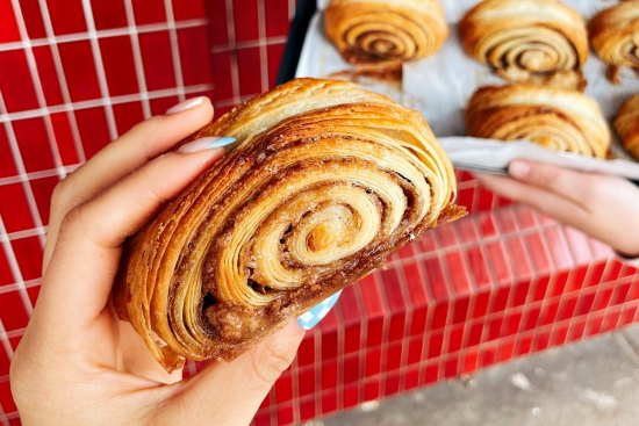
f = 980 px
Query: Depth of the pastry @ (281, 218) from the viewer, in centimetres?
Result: 28.4 centimetres.
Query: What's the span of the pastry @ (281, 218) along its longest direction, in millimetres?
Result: 105 millimetres.
